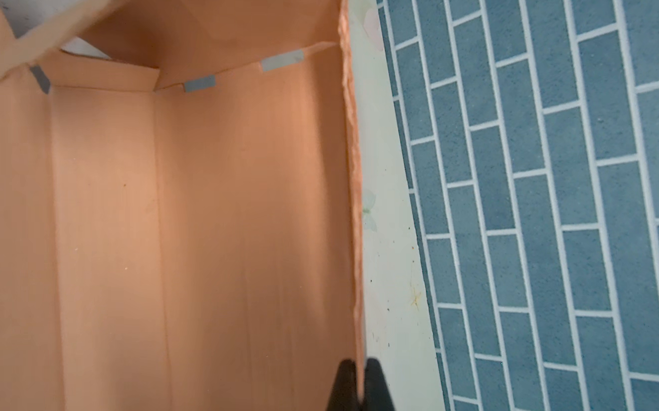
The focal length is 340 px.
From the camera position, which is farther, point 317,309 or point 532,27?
point 532,27

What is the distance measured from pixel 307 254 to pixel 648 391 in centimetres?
44.2

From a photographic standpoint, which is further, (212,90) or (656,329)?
(656,329)

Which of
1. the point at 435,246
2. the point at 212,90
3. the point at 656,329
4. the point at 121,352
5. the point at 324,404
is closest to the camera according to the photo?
the point at 324,404

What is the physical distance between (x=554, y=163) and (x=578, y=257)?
0.102m

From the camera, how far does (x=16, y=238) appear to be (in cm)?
14.7

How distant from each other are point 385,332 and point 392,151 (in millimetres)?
208

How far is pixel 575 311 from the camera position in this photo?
1.223 ft

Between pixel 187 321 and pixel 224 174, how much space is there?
7.1cm

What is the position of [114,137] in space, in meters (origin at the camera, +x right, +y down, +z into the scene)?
(-0.100, -0.030, 0.166)

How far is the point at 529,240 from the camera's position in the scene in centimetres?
39.0

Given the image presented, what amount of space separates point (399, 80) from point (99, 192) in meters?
0.393

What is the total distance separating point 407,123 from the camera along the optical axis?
46.3 centimetres

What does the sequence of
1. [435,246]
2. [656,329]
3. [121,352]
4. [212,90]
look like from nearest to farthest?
[212,90], [121,352], [656,329], [435,246]

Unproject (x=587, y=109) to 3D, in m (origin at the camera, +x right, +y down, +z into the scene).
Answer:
(0.277, -0.097, 0.336)

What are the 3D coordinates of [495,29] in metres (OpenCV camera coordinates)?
(0.199, -0.197, 0.378)

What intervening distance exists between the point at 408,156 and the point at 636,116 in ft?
0.828

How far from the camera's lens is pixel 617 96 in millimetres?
319

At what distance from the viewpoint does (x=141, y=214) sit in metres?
0.174

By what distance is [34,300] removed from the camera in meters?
0.150

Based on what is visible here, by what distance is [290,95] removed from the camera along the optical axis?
0.128 m

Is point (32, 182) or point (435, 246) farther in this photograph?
point (435, 246)

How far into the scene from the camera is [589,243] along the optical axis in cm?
35.4
